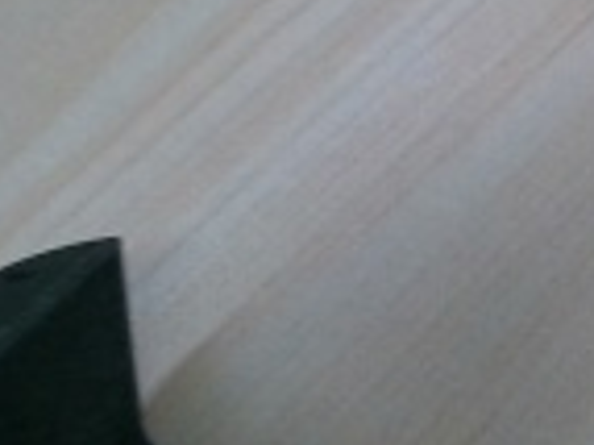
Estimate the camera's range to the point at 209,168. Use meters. Approximately 0.12 meters
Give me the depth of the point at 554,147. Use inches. Approximately 4 inches
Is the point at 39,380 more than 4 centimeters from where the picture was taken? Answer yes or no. Yes
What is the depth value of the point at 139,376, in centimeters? Approximately 11 centimeters
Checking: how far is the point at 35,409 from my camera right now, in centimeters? Approximately 7 centimeters
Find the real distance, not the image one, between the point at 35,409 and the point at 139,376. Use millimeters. Approximately 33 millimeters
